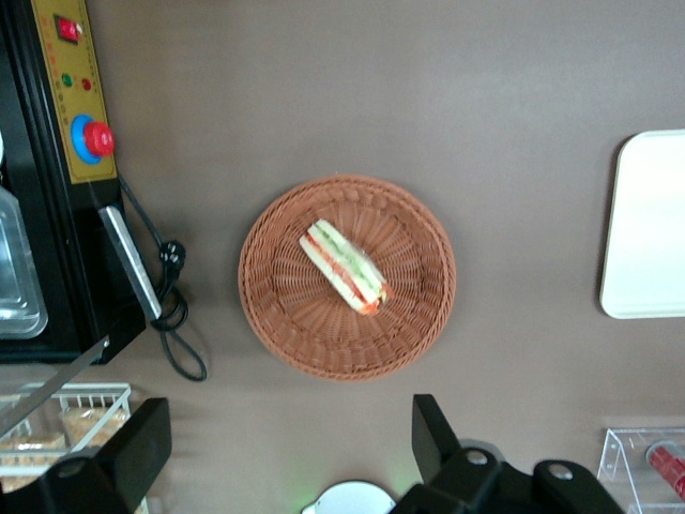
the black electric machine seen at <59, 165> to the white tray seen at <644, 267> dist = 76.8 cm
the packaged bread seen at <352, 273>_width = 5.6 cm
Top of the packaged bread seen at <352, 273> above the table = 13.6 cm
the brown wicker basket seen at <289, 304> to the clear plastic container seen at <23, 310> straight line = 32.5 cm
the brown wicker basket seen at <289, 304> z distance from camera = 61.5 cm
